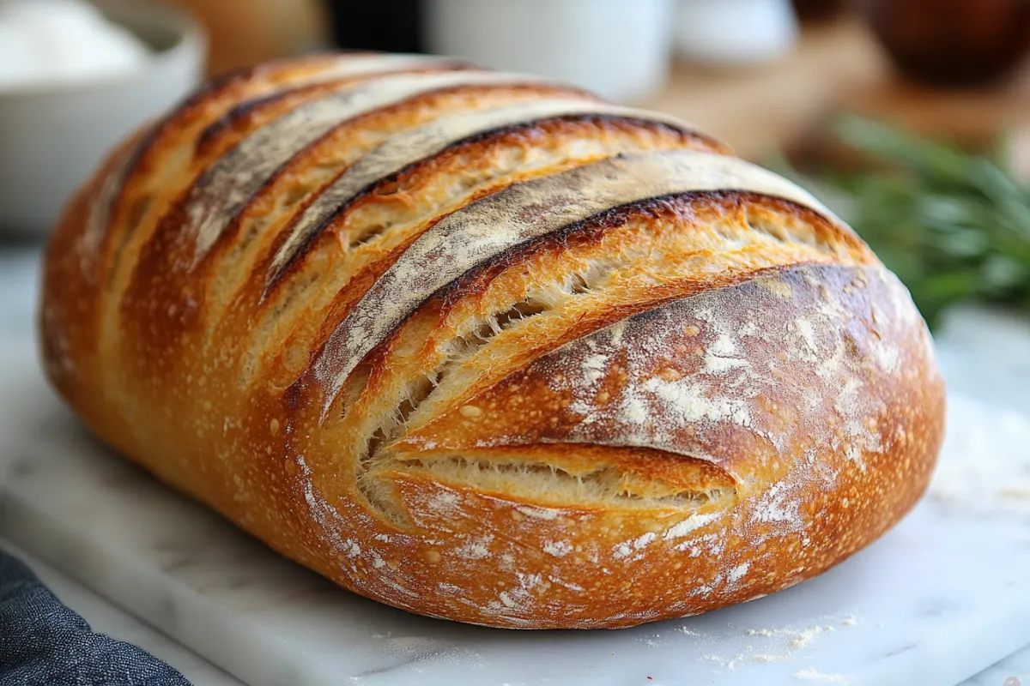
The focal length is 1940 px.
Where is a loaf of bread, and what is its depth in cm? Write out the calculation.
Position in the image: (493, 345)
Edges: (47, 252), (937, 443)
Apparent span = √((937 - 47)² + (443 - 252)²) = 910 px
True span ≈ 22.0 cm
Depth = focal length · true span / apparent span = 1940 · 22.0 / 910 = 46.9 cm
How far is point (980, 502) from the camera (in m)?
0.525
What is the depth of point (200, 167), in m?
0.529
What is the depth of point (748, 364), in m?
0.452
